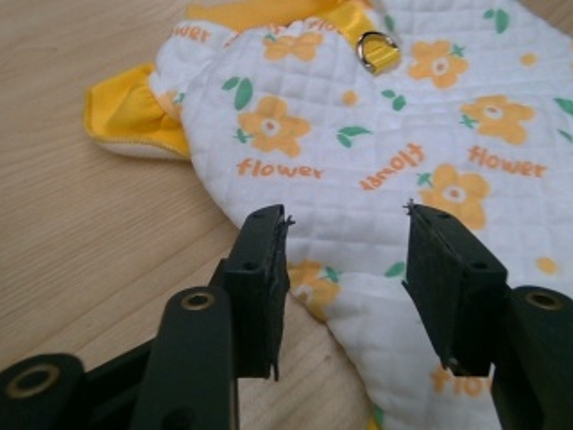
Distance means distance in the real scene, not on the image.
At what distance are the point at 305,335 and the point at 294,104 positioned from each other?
0.096m

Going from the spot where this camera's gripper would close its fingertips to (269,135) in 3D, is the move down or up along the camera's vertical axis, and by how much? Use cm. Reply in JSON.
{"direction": "up", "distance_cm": 4.1}

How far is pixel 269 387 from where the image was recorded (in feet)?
0.417

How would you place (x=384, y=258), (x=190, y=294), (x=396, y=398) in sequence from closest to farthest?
1. (x=190, y=294)
2. (x=396, y=398)
3. (x=384, y=258)

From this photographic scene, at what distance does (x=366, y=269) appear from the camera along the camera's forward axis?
126 mm

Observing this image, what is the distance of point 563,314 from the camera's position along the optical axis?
62 millimetres

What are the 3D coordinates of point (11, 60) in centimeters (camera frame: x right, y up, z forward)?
(-15.1, 8.5, 22.1)

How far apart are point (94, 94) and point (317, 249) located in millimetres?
135

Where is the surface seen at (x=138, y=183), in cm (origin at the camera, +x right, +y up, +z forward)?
(-6.4, 1.4, 17.3)

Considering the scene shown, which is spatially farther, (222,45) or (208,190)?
(222,45)

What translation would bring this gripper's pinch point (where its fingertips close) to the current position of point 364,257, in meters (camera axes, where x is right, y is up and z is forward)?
(0.010, -0.006, 0.015)

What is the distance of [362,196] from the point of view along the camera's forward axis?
5.62 inches

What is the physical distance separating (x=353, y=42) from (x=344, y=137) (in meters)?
0.056

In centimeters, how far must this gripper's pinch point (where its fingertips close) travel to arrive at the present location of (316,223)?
2.4

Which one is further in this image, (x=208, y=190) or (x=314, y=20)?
(x=314, y=20)

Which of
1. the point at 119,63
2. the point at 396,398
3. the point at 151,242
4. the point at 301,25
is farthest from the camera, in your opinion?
the point at 119,63

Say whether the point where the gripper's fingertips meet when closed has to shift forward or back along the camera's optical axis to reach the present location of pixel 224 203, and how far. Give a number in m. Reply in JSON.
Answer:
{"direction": "forward", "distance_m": 0.034}

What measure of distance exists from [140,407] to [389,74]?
0.579 feet

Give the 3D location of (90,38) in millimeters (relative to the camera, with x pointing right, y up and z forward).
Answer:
(-112, 101, 228)

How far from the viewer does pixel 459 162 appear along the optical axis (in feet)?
0.489

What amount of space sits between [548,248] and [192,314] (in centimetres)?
11.7

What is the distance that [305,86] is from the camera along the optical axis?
6.73 inches

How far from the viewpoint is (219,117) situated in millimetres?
164

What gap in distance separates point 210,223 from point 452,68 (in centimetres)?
13.5

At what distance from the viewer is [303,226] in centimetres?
13.3

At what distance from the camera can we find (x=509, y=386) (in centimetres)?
6.7

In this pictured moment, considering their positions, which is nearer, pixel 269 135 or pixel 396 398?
pixel 396 398
